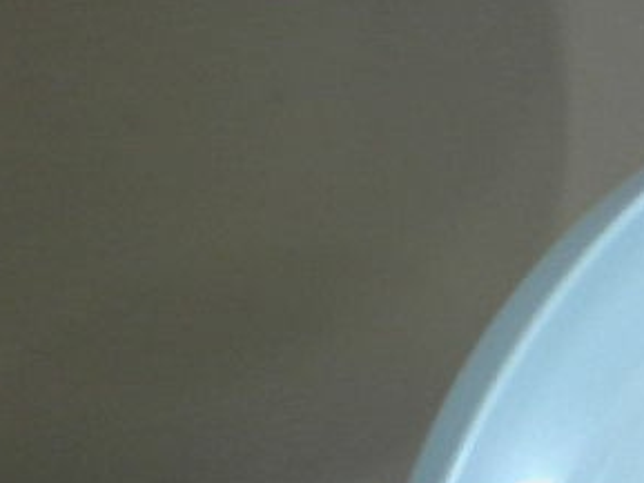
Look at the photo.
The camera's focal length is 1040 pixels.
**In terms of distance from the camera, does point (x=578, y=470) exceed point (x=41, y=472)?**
No.

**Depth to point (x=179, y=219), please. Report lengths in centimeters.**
I'd say 23.3 cm.

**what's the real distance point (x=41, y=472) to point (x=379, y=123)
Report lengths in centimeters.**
About 11.2 cm.

